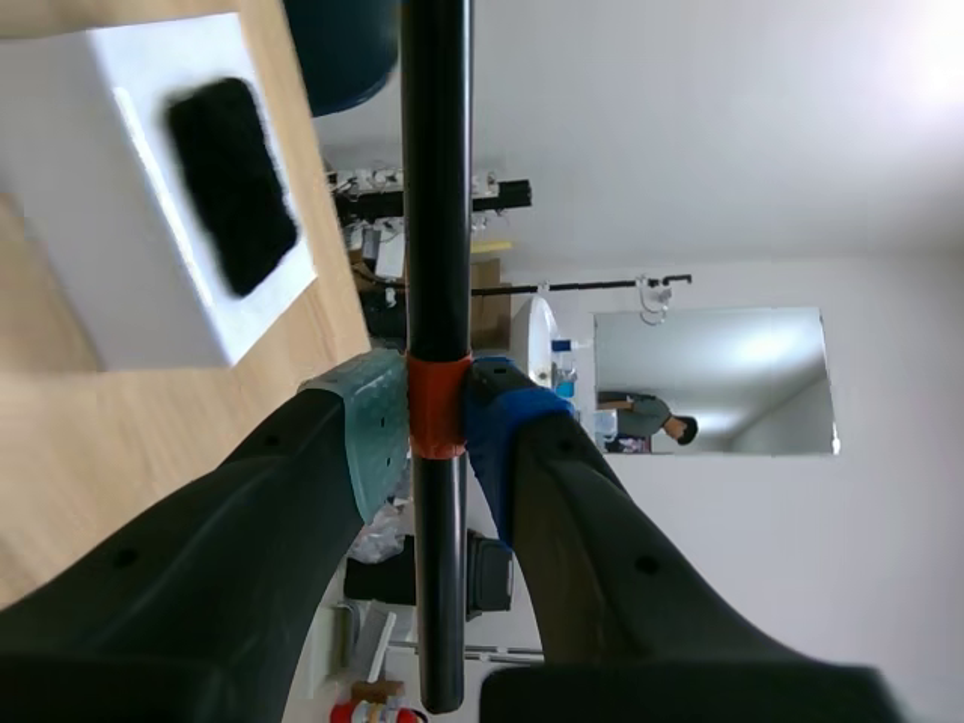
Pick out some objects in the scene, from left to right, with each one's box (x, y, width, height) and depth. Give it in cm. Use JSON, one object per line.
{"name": "white box", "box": [0, 14, 315, 355], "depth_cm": 24.5}
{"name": "clear plastic bag", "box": [348, 505, 57, 60], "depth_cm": 205.6}
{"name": "cardboard box", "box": [470, 259, 41, 93], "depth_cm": 246.7}
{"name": "plastic bottle", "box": [551, 339, 26, 60], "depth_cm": 249.8}
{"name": "wall mirror", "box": [595, 309, 244, 147], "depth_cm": 237.0}

